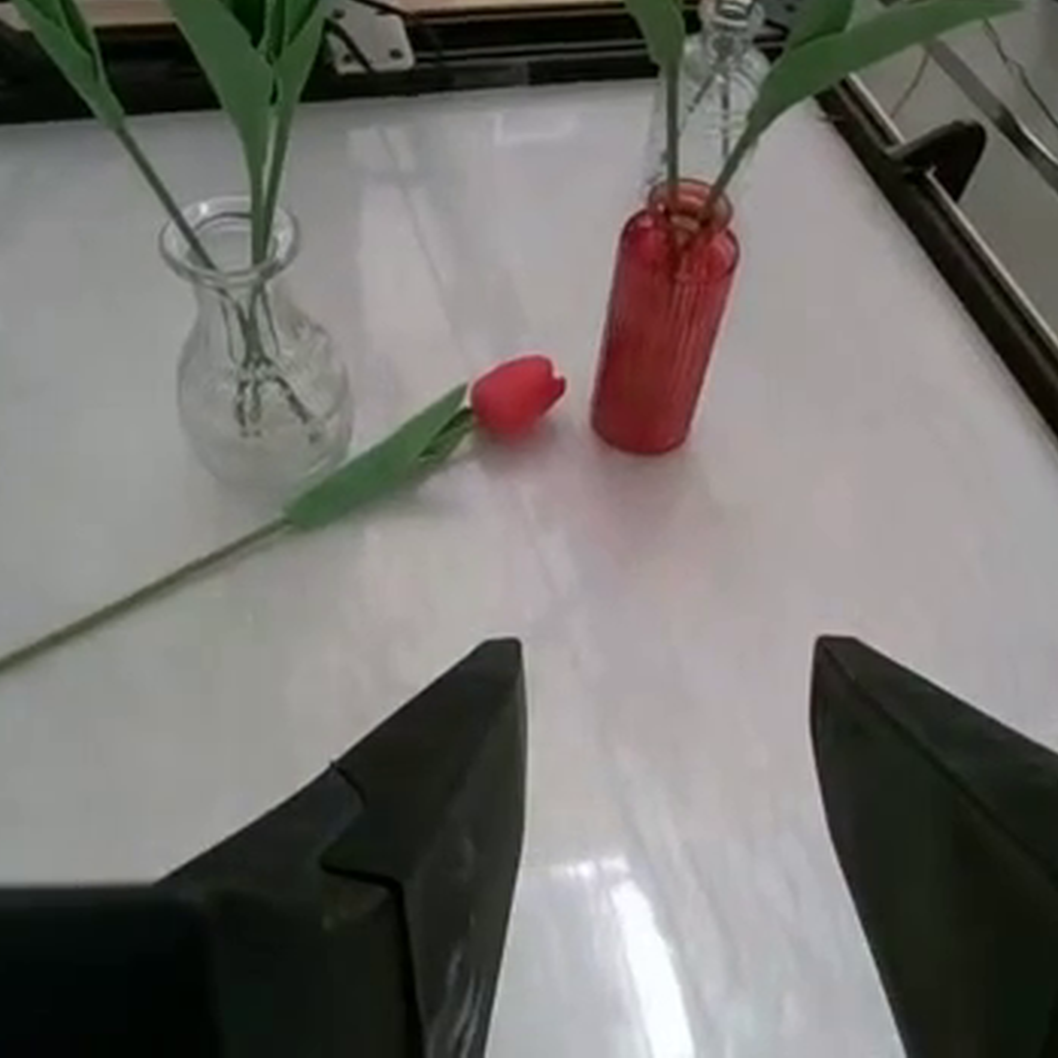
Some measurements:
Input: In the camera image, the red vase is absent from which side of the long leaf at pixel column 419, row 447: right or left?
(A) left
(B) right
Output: A
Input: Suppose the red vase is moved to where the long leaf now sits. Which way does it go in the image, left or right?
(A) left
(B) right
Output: A
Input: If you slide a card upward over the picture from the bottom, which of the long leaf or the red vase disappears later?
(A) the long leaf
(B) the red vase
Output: B
